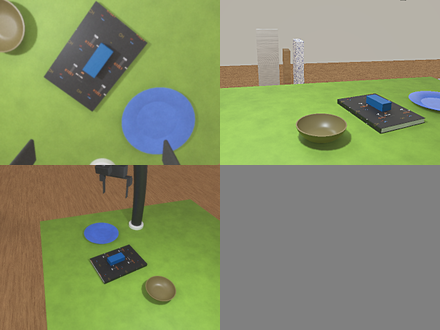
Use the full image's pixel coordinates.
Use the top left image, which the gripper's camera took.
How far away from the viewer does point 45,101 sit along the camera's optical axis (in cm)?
47.2

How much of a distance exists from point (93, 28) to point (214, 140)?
0.462 metres

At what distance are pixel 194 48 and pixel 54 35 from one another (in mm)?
358

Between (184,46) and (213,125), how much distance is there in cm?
24.2

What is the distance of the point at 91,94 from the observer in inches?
17.56

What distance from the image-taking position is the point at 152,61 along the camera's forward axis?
17.10 inches

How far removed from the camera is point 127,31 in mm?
404

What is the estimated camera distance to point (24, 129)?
0.495m

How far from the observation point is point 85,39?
0.412 metres

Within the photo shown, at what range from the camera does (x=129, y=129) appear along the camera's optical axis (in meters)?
0.470

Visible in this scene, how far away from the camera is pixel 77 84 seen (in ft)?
1.447

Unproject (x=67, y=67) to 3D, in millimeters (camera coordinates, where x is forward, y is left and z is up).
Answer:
(430, 108, 40)

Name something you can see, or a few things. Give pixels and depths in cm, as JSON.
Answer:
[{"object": "block", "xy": [97, 60], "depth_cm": 39.8}, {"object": "book", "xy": [83, 49], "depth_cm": 41.9}, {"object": "plate", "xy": [158, 120], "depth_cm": 46.9}]

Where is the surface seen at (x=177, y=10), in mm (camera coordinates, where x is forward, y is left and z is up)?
(402, -163, 175)
